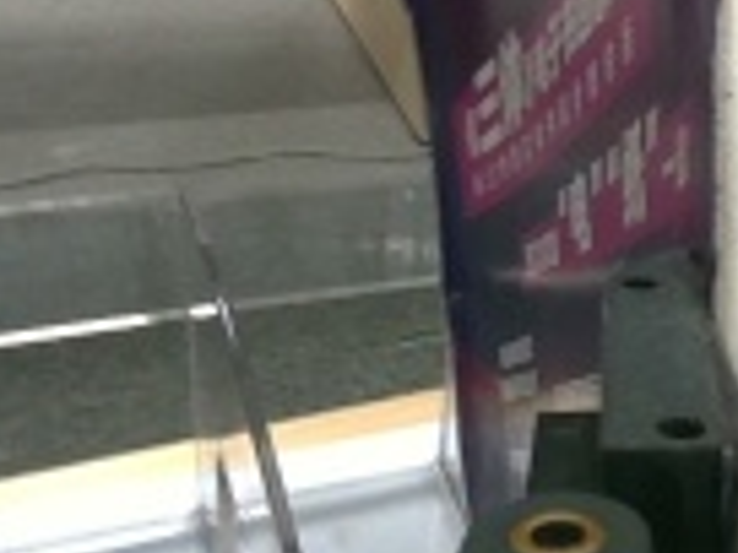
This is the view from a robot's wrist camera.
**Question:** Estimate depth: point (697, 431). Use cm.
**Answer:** 7.7 cm

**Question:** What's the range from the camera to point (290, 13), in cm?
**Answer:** 215.9 cm

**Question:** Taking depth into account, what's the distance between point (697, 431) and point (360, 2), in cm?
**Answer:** 201.2 cm

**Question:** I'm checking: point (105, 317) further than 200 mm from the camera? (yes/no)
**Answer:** yes

